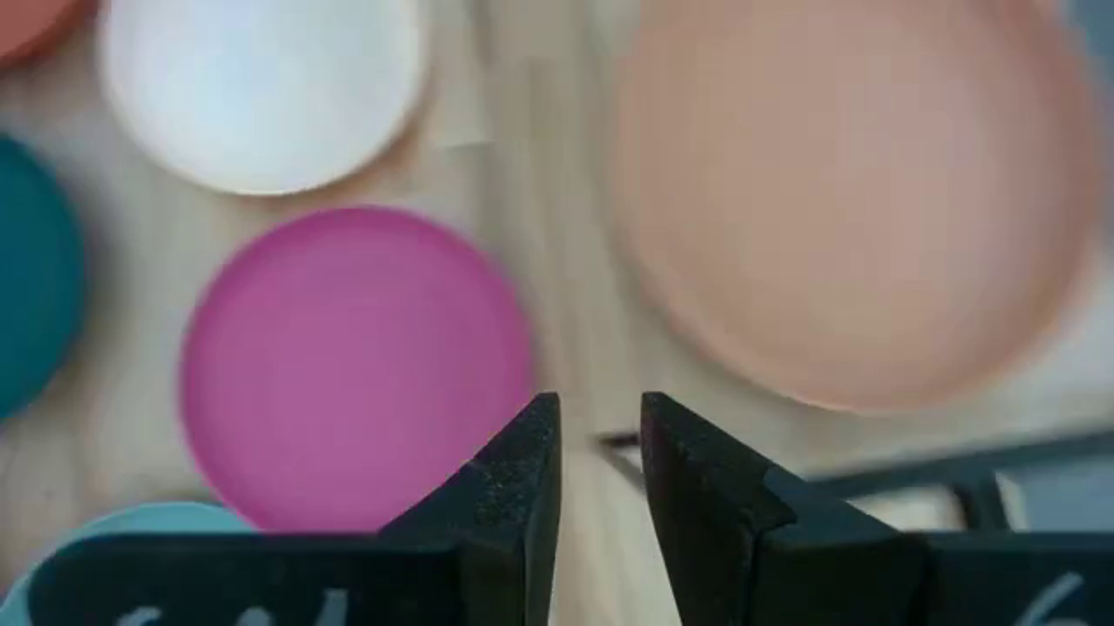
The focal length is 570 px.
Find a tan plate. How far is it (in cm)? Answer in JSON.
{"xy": [860, 150], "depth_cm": 35.8}
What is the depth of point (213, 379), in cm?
31.1
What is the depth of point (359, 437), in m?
0.332
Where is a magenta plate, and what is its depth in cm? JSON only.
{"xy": [357, 381], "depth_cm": 33.4}
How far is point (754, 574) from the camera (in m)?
0.062
